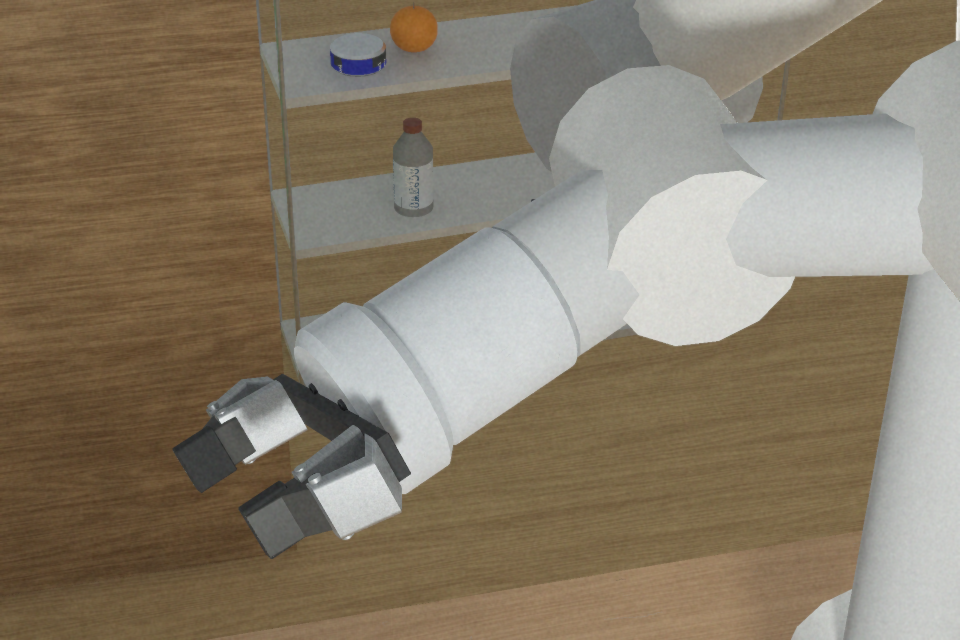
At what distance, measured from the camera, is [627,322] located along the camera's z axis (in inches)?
24.37

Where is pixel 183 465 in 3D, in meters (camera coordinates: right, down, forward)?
(-0.115, 0.056, 0.625)

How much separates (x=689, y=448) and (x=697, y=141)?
79.84 inches

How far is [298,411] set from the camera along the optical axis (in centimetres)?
63.4

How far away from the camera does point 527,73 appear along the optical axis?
0.787 meters

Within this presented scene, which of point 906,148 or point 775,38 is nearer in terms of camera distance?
point 906,148

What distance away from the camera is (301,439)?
2606 mm

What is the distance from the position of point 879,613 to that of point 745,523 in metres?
1.800

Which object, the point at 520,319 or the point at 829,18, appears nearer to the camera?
the point at 520,319

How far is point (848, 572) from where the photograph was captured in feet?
3.555

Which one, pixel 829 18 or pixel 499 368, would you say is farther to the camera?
pixel 829 18

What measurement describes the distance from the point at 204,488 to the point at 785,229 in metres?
0.243

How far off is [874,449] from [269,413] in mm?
2102

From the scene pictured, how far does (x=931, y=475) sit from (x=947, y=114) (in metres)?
0.147

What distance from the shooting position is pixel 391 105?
3519mm

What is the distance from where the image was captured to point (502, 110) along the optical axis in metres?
3.506

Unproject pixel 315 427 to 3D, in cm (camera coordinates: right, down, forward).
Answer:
(-6.3, 4.1, 62.1)

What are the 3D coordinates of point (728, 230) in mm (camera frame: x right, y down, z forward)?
(93, -33, 604)

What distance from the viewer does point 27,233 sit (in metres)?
1.983

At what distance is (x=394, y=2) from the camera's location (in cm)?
394.3

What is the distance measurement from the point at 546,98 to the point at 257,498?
31.2 centimetres
